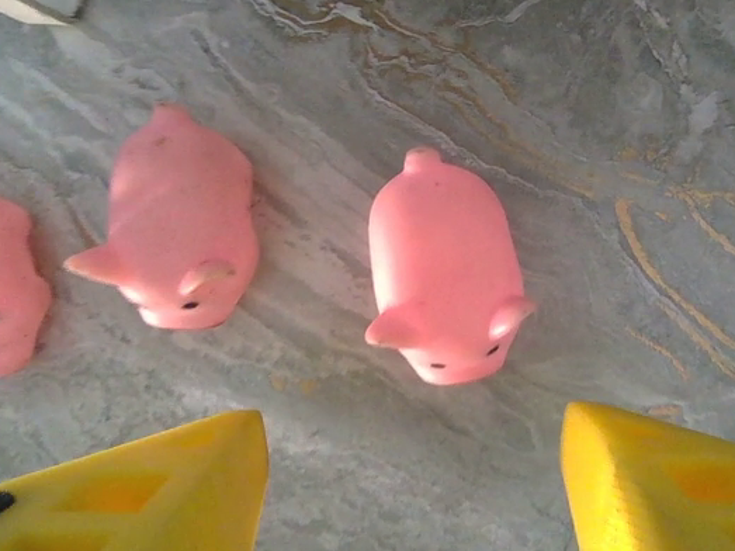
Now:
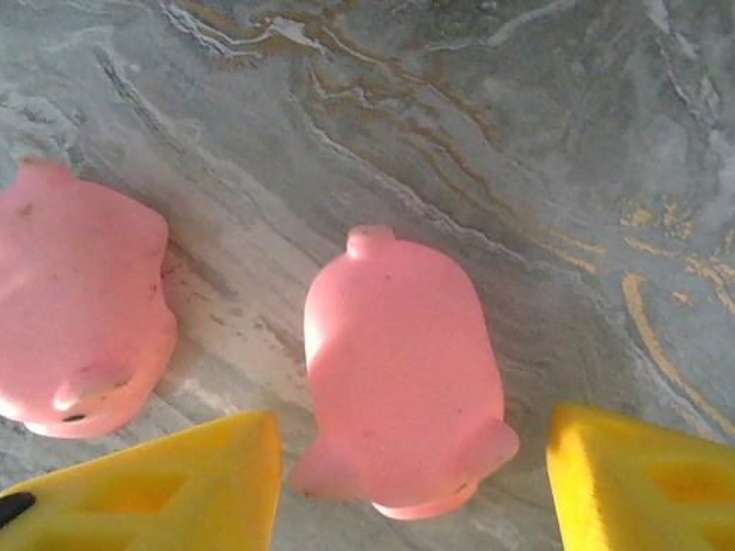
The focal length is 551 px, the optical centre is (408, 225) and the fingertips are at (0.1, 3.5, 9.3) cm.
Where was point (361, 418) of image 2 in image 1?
[417, 290]
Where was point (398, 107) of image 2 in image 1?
[435, 71]
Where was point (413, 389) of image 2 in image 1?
[456, 268]
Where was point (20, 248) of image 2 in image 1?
[156, 170]
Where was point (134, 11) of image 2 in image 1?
[225, 0]
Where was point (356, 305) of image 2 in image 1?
[412, 205]
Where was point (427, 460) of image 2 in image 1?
[466, 325]
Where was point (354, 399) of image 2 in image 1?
[412, 277]
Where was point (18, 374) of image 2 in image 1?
[153, 265]
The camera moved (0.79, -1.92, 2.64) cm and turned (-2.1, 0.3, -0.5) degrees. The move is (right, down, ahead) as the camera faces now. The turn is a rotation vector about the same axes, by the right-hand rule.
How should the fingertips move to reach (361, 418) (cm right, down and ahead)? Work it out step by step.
In image 1: (417, 290)
Lens distortion: small
Without the rotation = (417, 290) rotated by (2.1, -0.3, 0.5) degrees = (414, 270)
Shift in y = 270 - 418 = -148 px
Pixels from centre = 270 - 225 = 45 px
Depth = (focal length · move down - pixels from centre · move ahead) / shift = (551 · (-1.92) - 45 · 2.64) / (-148) = (-1057.92 - 118.8) / (-148) = -1176.72 / (-148) = 8.0 cm
Right of the camera = (x - centre x) · depth / focal length = (361 - 408) · 8.0 / 551 = -0.7 cm
Down from the camera = (y - centre y) · depth / focal length = (418 - 225) · 8.0 / 551 = 2.8 cm
Offset = (right, down, depth) - fingertips = (-0.7, 2.8, 8.0) - (0.1, 3.5, 9.3) = (-0.8, -0.7, -1.3) cm
Would closing now pinch that exact spot? maybe
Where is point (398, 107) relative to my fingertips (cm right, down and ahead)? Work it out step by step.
In image 1: (435, 71)
Lens distortion: small
Without the rotation = (435, 71) rotated by (2.1, -0.3, 0.5) degrees = (434, 49)
Shift in y = 49 - 107 = -58 px
Pixels from centre = 49 - 225 = -176 px
Depth = (focal length · move down - pixels from centre · move ahead) / shift = (551 · (-1.92) - (-176) · 2.64) / (-58) = (-1057.92 - (-464.64)) / (-58) = -593.28 / (-58) = 10.2 cm
Right of the camera = (x - centre x) · depth / focal length = (398 - 408) · 10.2 / 551 = -0.2 cm
Down from the camera = (y - centre y) · depth / focal length = (107 - 225) · 10.2 / 551 = -2.2 cm
Offset = (right, down, depth) - fingertips = (-0.2, -2.2, 10.2) - (0.1, 3.5, 9.3) = (-0.3, -5.7, 0.9) cm
Would closing now pinch that exact spot? no
